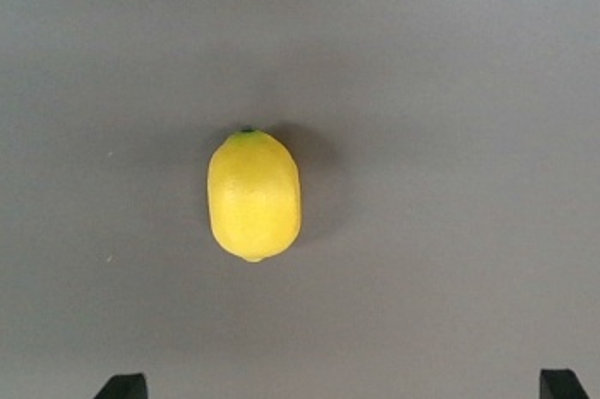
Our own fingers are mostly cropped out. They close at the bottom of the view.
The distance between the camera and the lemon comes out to 0.418 m.
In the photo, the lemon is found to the left of the gripper.
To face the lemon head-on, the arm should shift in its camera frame up.
